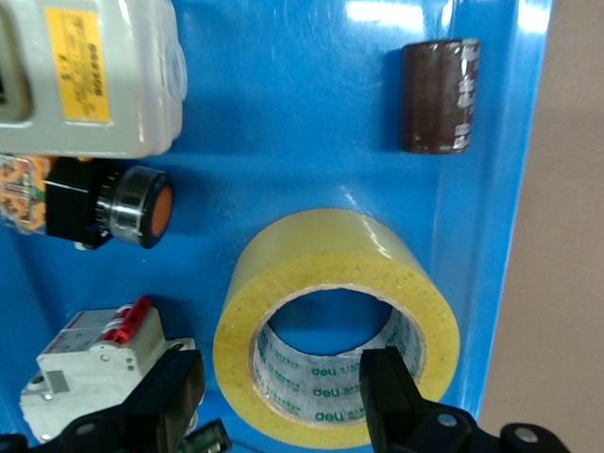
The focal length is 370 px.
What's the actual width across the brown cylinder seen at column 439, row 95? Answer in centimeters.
2.9cm wide.
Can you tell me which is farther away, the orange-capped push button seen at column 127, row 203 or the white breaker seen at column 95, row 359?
That's the white breaker.
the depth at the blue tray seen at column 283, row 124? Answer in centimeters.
Looks like 16.8cm.
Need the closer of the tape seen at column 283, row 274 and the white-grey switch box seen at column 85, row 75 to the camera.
The white-grey switch box, it seems.
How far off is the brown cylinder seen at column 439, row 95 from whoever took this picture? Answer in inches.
It's roughly 5.7in from the lens.
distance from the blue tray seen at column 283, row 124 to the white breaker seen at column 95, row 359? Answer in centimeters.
Roughly 14.0cm.
